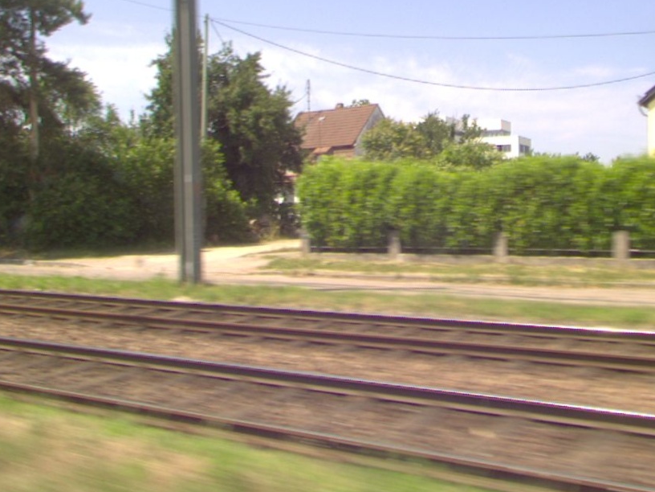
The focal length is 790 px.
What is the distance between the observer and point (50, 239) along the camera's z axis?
31162 millimetres

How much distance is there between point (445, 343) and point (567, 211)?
1130 cm

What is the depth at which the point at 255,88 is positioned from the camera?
41.5m

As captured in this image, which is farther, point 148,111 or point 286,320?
point 148,111

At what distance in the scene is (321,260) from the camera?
2264 cm

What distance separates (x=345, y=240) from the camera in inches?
902

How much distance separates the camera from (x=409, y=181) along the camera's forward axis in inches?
838

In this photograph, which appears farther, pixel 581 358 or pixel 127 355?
pixel 127 355

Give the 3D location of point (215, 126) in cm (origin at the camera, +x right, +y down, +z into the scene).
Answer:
(-628, -651, 4509)

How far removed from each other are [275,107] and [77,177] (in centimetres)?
1154

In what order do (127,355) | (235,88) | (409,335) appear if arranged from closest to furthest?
1. (127,355)
2. (409,335)
3. (235,88)

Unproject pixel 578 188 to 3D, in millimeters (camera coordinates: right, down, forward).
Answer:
(6078, -1339, 18663)

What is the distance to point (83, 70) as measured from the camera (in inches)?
1449

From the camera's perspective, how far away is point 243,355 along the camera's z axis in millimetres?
8835

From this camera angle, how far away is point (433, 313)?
453 inches

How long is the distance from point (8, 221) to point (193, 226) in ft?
63.6

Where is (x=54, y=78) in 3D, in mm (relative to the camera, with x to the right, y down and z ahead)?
(-10588, -6314, 31357)

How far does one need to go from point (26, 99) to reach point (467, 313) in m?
28.5

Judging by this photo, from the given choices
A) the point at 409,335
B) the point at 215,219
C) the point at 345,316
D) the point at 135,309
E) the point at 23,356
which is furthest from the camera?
the point at 215,219

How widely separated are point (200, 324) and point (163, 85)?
31.7 metres

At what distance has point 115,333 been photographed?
10710mm

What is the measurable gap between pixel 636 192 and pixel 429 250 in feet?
19.2

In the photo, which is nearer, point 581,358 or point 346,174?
point 581,358
